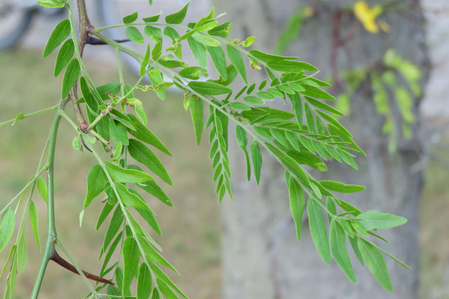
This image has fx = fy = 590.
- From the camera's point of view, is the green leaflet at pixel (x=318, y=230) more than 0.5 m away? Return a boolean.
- False
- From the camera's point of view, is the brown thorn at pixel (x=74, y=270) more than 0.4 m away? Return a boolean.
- False
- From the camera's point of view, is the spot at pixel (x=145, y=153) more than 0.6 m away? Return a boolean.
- False
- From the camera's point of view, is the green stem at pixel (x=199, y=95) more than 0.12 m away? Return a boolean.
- True
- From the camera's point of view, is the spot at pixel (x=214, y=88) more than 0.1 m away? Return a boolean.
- True
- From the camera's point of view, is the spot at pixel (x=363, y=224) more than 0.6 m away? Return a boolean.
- False
